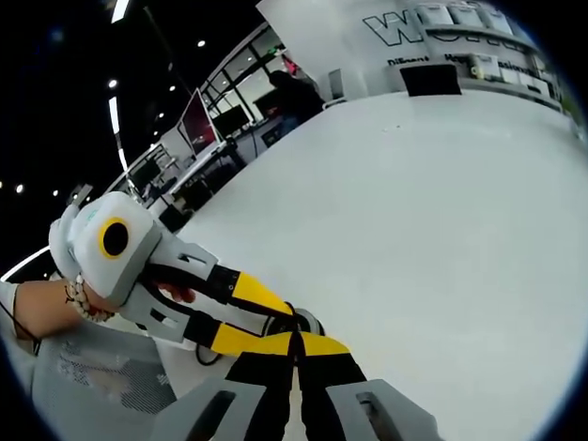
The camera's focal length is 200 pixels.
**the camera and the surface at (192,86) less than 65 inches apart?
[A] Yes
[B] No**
[B]

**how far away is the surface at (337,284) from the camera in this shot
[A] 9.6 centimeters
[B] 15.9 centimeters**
[B]

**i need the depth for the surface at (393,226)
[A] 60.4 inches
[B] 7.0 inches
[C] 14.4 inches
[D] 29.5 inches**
[B]

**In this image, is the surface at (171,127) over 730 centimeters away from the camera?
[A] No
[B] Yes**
[A]

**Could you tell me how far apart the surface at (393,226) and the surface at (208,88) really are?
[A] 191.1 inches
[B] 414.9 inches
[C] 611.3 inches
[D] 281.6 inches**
[A]

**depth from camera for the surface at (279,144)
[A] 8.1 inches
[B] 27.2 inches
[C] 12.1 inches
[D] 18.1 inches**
[B]

